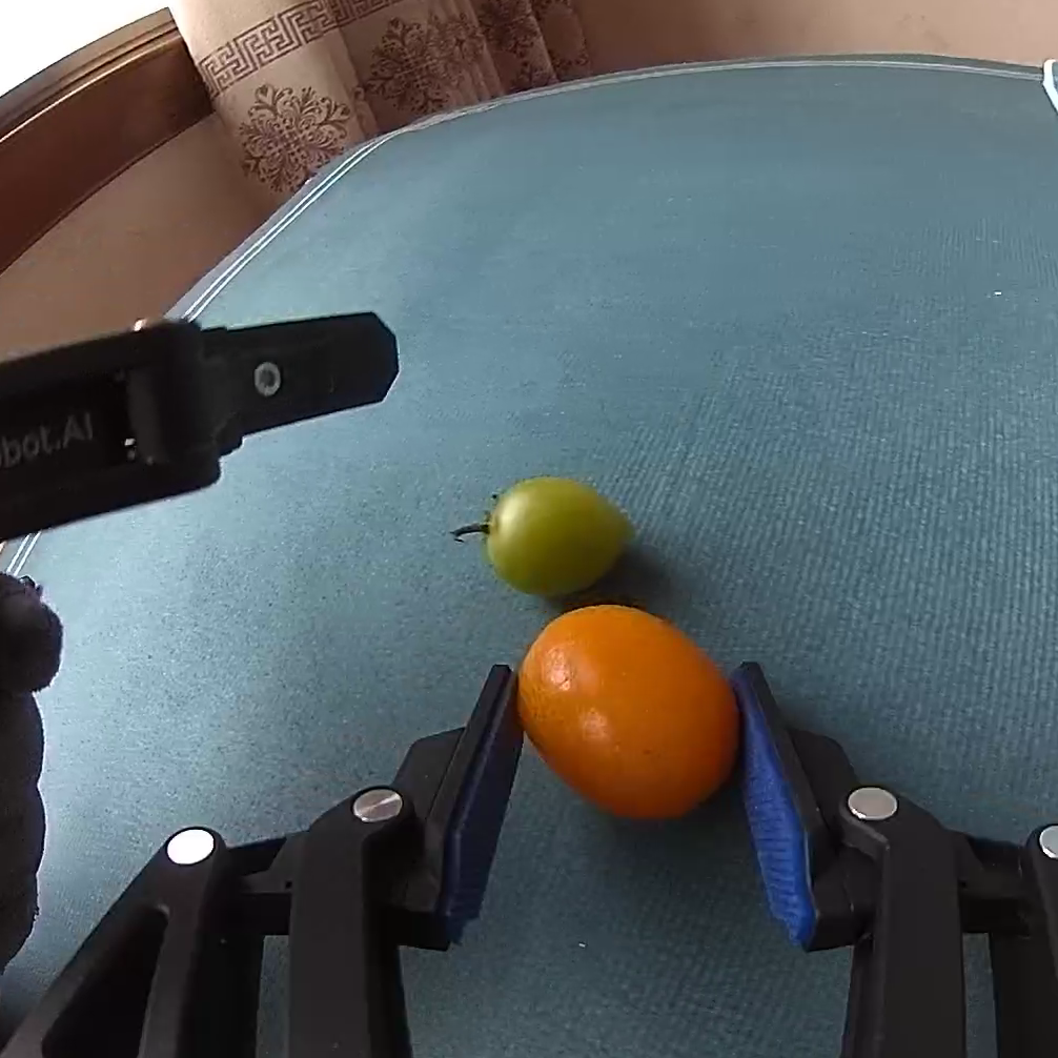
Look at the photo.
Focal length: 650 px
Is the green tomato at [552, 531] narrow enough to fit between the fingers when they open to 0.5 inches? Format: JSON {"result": false}
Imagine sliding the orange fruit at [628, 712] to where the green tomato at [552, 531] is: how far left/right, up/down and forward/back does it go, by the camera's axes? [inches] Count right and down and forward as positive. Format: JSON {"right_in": -0.7, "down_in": -1.1, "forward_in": 1.7}
